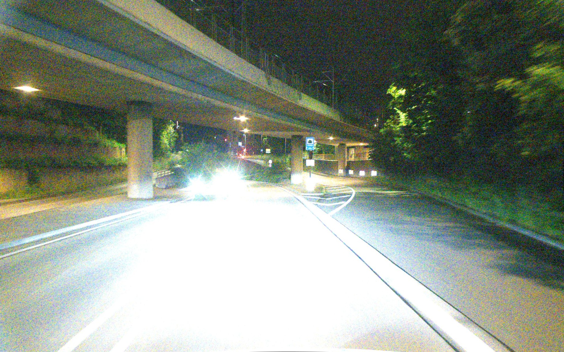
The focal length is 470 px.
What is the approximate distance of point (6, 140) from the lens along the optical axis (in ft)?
98.8

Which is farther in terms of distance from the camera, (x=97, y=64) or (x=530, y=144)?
(x=97, y=64)

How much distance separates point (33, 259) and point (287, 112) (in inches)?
1196

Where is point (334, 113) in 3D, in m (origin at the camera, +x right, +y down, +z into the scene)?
(4.65, -5.53, 45.80)

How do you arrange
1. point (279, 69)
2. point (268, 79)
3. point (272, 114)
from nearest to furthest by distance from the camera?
1. point (268, 79)
2. point (279, 69)
3. point (272, 114)

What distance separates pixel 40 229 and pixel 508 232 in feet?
38.3

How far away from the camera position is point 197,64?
68.9 feet

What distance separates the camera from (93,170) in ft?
134

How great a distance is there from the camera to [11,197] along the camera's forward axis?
84.1ft

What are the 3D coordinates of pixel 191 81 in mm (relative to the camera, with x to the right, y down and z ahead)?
(-4673, -4257, 23196)

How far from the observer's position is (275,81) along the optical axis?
3009cm

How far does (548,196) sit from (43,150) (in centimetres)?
3339

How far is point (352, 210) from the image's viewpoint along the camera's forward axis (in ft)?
59.6

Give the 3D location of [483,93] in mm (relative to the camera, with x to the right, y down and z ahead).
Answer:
(6893, -2658, 16627)

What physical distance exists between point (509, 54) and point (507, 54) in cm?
43

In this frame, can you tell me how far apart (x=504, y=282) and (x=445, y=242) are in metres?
3.81

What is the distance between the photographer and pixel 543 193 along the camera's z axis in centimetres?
1250

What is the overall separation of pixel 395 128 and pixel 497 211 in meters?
22.5

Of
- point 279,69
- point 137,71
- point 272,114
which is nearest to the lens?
point 137,71

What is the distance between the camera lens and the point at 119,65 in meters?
17.5

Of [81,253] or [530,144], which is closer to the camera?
[81,253]

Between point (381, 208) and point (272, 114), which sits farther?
point (272, 114)

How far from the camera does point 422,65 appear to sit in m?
27.5
